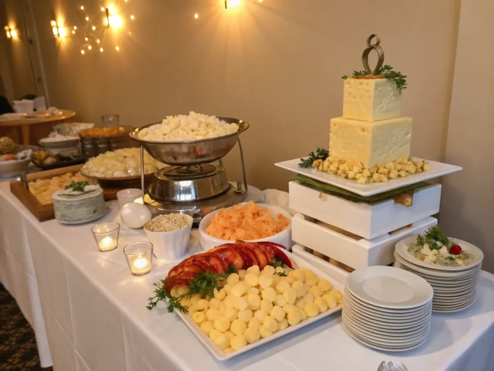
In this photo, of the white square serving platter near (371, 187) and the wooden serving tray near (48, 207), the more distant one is the wooden serving tray.
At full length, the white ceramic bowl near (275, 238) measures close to 0.24 m.
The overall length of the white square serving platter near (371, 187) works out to 0.42 m.
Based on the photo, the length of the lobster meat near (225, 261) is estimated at 0.29 m.
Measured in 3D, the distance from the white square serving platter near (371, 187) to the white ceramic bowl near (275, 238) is 0.33 m.
